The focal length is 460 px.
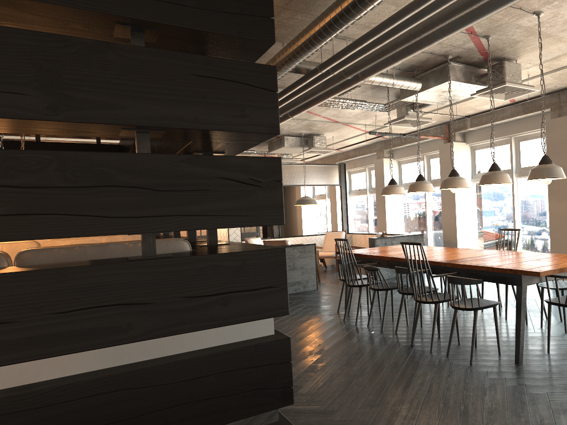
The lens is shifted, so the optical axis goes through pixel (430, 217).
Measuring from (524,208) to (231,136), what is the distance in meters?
7.14

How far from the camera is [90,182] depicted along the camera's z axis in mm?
1569

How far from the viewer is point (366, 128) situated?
968 centimetres

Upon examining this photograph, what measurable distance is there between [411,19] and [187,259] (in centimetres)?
247

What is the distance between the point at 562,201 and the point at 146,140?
6341 millimetres

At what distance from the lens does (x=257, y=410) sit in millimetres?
1890

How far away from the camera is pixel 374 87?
6.56 m

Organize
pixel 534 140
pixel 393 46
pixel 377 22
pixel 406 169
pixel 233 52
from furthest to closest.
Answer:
pixel 406 169, pixel 534 140, pixel 377 22, pixel 393 46, pixel 233 52

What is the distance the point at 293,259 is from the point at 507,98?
14.8ft

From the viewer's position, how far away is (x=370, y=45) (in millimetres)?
3917

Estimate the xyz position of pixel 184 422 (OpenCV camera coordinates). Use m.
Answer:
(-0.92, 0.77, 1.73)

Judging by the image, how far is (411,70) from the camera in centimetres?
584

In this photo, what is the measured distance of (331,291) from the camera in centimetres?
787

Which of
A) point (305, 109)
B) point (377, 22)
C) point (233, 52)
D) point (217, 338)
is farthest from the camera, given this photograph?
point (305, 109)

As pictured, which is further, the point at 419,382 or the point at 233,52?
the point at 419,382

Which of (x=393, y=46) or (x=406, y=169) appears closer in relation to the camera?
(x=393, y=46)

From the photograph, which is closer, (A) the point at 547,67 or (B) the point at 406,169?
(A) the point at 547,67

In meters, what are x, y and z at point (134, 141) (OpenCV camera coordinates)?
(-2.68, -0.69, 4.18)

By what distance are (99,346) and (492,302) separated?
3087 mm

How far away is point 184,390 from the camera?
5.68 feet

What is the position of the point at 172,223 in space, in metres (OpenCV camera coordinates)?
(-0.96, 0.02, 1.71)

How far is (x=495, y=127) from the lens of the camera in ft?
29.0

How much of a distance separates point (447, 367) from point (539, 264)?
47.9 inches
